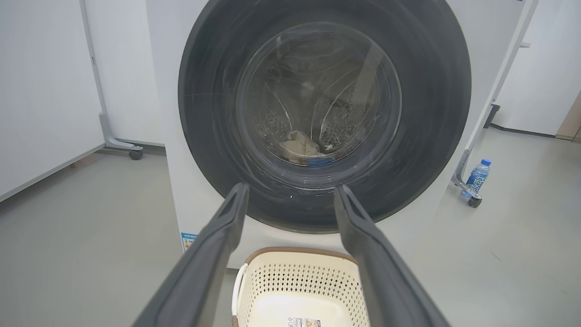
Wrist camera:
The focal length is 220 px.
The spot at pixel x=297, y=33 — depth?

Somewhere near 36.6 cm.

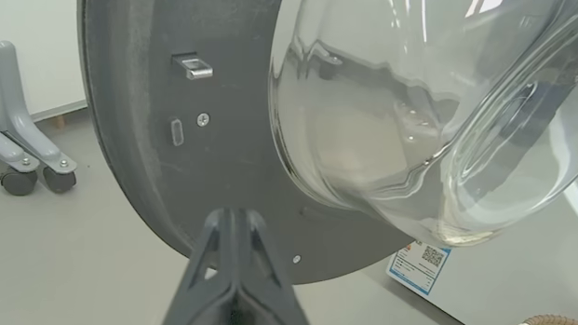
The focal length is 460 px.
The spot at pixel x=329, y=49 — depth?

Somewhere near 22.6 cm.

